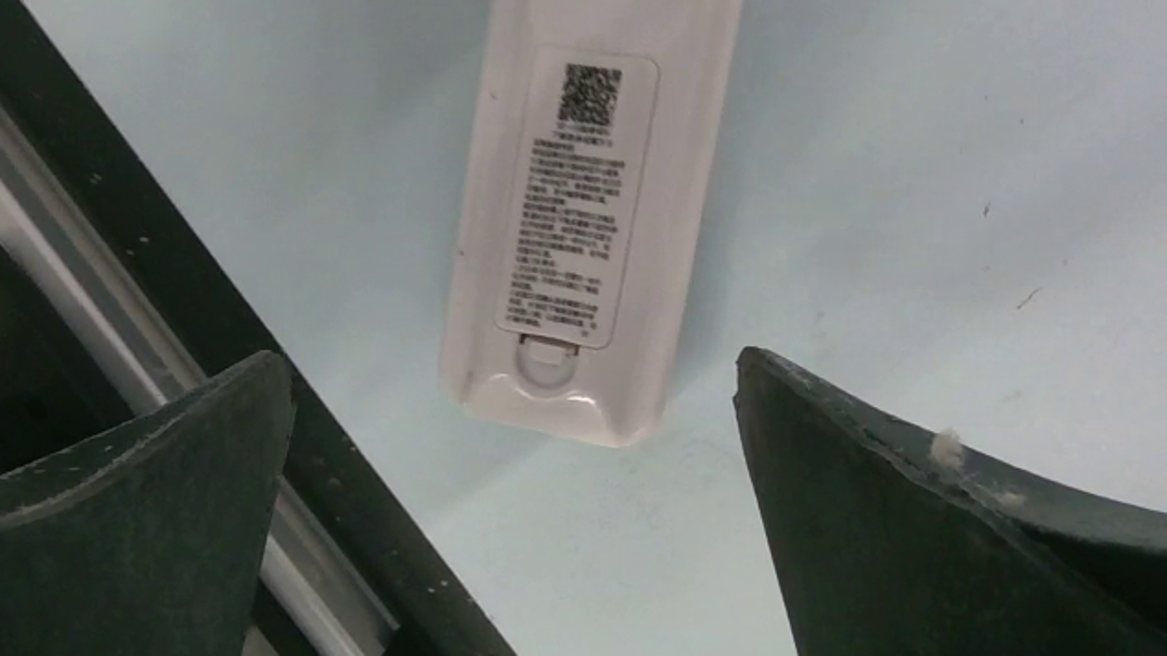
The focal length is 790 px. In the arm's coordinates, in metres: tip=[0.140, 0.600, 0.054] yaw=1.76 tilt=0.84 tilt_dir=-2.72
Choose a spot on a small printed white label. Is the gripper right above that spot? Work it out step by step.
Small printed white label: pixel (591, 89)
Going straight down, the gripper lands at: (527, 356)
Offset right in the image ≈ 0.013 m
Offset up in the image ≈ 0.052 m
Image right, in the arm's axes = (cos(yaw), sin(yaw)) = (cos(1.76), sin(1.76)) = (-0.188, 0.982)
Image up, in the arm's axes = (-sin(yaw), cos(yaw)) = (-0.982, -0.188)
Move = offset right · image right + offset up · image up = 0.013 · (-0.188, 0.982) + 0.052 · (-0.982, -0.188) = (-0.054, 0.003) m
Goal = tip + move = (0.140, 0.600) + (-0.054, 0.003) = (0.086, 0.603) m
Distance to move = √((-0.054)² + 0.003²) = 0.054 m
Lined up (within 0.02 m)? 0.054 ≥ 0.02, so no
